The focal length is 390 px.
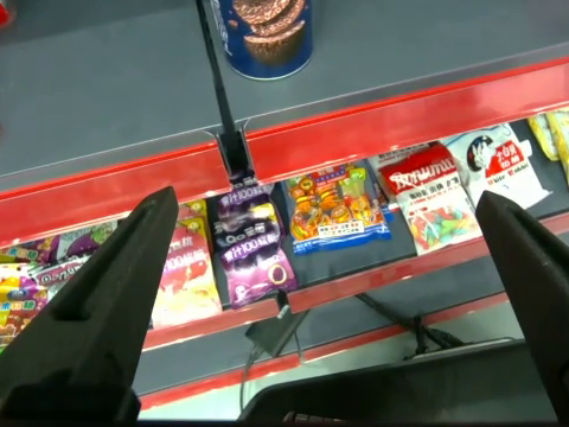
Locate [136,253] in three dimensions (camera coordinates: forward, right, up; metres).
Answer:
(0.096, -0.036, -0.010)

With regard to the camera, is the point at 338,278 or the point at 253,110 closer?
the point at 253,110

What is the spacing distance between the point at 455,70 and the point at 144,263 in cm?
25.7

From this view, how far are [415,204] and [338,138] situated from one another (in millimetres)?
420

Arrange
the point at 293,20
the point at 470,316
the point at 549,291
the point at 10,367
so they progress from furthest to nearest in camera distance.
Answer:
1. the point at 470,316
2. the point at 293,20
3. the point at 549,291
4. the point at 10,367

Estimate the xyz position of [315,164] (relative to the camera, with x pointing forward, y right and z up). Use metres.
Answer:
(0.281, 0.023, 0.035)

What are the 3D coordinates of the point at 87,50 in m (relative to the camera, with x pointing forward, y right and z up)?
(0.312, -0.154, 0.128)

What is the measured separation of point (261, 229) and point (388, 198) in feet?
0.740

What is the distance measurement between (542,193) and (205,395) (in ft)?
2.896

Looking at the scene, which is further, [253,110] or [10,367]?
[253,110]

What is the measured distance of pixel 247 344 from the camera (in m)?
0.967

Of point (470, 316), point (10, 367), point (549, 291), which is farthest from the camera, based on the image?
point (470, 316)

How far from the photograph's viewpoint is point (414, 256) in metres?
0.643

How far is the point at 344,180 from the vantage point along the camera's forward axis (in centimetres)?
67.0

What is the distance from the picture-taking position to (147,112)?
276 mm

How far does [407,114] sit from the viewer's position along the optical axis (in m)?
0.271

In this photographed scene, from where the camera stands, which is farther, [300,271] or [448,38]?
[300,271]

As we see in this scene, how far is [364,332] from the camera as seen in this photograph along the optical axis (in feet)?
3.215

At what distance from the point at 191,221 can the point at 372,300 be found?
1.820 feet

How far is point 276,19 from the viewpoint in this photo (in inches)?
9.33

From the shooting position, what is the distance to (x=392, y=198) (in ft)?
2.171

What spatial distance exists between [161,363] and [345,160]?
2.834ft

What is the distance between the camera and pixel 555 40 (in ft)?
0.905
